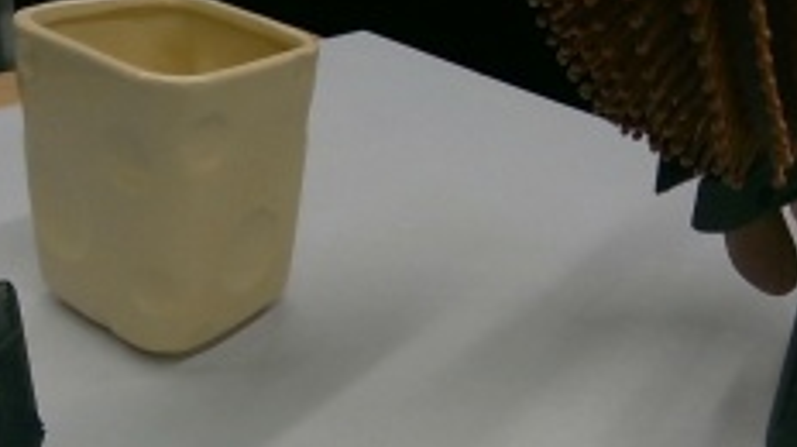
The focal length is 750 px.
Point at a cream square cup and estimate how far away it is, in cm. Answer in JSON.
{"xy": [166, 80], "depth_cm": 21.5}
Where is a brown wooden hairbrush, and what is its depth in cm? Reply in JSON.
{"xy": [692, 12], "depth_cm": 17.0}
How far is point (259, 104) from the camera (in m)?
0.24
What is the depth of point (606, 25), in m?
0.18
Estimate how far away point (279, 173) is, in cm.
27.0
